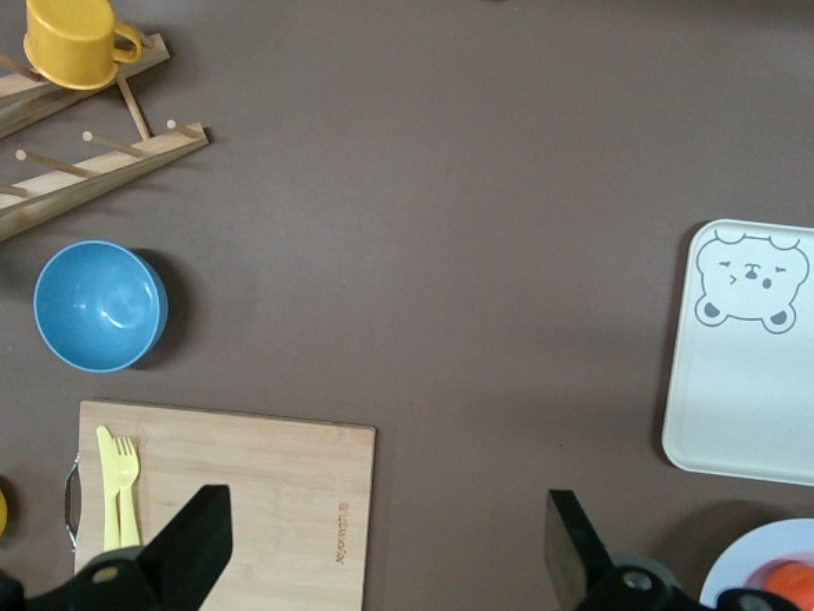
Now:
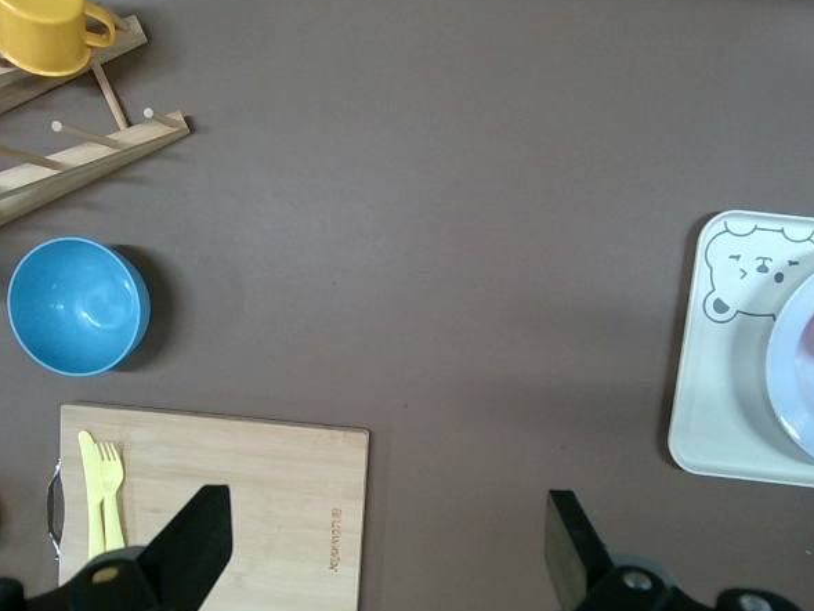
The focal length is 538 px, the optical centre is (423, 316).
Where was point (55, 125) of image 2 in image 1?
[86, 135]
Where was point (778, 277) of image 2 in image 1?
[766, 283]
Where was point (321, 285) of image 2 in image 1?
[331, 288]
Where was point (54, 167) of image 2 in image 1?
[81, 175]
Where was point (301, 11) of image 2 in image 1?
[315, 30]
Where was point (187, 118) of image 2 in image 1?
[206, 129]
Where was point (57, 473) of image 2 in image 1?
[75, 467]
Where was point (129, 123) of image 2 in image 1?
[151, 134]
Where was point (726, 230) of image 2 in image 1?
[716, 238]
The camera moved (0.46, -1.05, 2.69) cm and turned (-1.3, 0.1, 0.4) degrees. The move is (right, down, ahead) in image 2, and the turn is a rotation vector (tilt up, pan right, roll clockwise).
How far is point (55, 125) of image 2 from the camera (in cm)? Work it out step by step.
Same point in image 1: (86, 135)
Lens distortion: small
Corrected for the turn = (86, 135) rotated by (1.3, -0.1, -0.4) degrees = (81, 123)
Parallax in x = 81 - 55 = 26 px
Pixels from centre = 81 - 423 = -342 px
Depth = (focal length * move right - pixels from centre * move ahead) / parallax = (538 * 0.46 - (-342) * 2.69) / 26 = (247.48 - (-919.98)) / 26 = 1167.46 / 26 = 44.9 cm
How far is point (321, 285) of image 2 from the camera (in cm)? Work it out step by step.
Same point in image 1: (331, 288)
Lens distortion: small
Corrected for the turn = (331, 288) rotated by (1.3, -0.1, -0.4) degrees = (330, 276)
Parallax in x = 330 - 321 = 9 px, too small to triangulate
Estimated depth ≈ 55.7 cm
